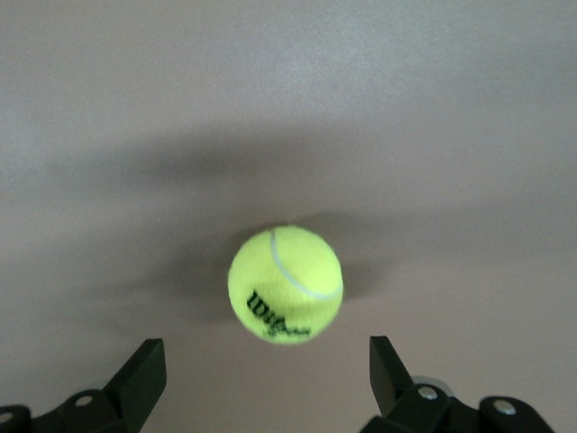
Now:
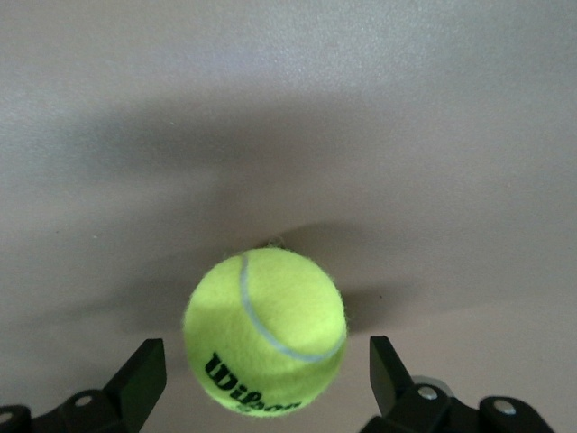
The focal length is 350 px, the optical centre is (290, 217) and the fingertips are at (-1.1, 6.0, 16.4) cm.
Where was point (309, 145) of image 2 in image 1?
[317, 156]
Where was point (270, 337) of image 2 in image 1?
[292, 280]
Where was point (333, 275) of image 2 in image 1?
[333, 246]
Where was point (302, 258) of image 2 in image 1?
[312, 232]
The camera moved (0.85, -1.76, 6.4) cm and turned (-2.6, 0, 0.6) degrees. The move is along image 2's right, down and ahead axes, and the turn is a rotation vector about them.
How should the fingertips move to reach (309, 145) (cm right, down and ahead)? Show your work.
In image 1: (317, 156)
Lens distortion: small
With the camera's turn undone = (317, 156) rotated by (2.6, 0, -0.6) degrees = (317, 139)
Parallax in x = 317 - 309 = 8 px, too small to triangulate
Depth by eye ≈ 15.4 cm
Right of the camera = (x - centre x) × depth / focal length = (309 - 290) × 15.4 / 350 = 0.8 cm
Down from the camera = (y - centre y) × depth / focal length = (145 - 217) × 15.4 / 350 = -3.2 cm
Offset = (right, down, depth) - fingertips = (0.8, -3.2, 15.4) - (-1.1, 6.0, 16.4) = (1.9, -9.2, -1.0) cm
Would the fingertips close on that exact spot? no
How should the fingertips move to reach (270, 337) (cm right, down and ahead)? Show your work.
In image 1: (292, 280)
Lens distortion: small
With the camera's turn undone = (292, 280) rotated by (2.6, 0, -0.6) degrees = (293, 264)
Parallax in y = 264 - 337 = -73 px
Pixels from centre = 264 - 217 = 47 px
Depth = (focal length × move down - pixels from centre × move ahead) / parallax = (350 × (-1.76) - 47 × 6.4) / (-73) = (-616 - 300.8) / (-73) = -916.8 / (-73) = 12.6 cm
Right of the camera = (x - centre x) × depth / focal length = (270 - 290) × 12.6 / 350 = -0.7 cm
Down from the camera = (y - centre y) × depth / focal length = (337 - 217) × 12.6 / 350 = 4.3 cm
Offset = (right, down, depth) - fingertips = (-0.7, 4.3, 12.6) - (-1.1, 6.0, 16.4) = (0.4, -1.7, -3.8) cm
Would the fingertips close on that exact spot? no
